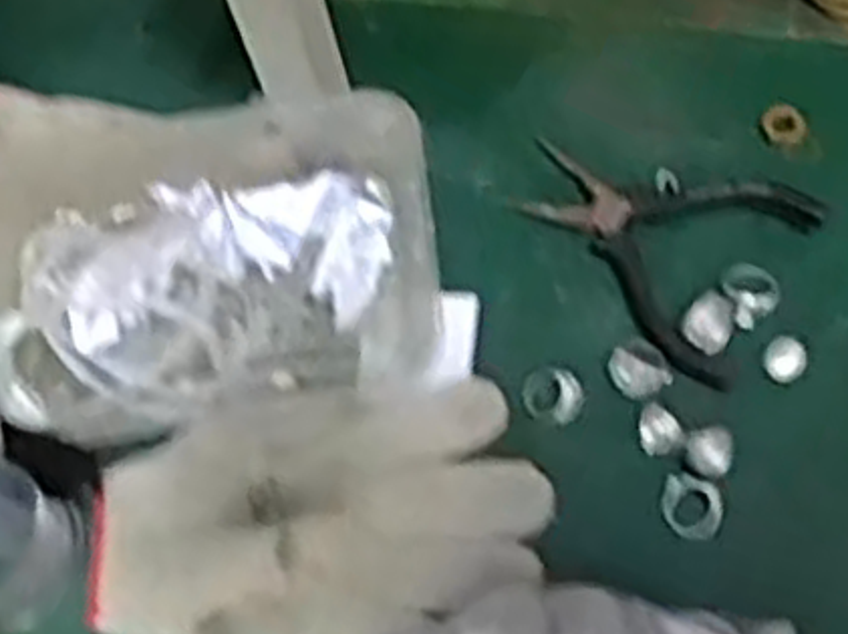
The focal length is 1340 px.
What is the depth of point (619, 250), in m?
0.618
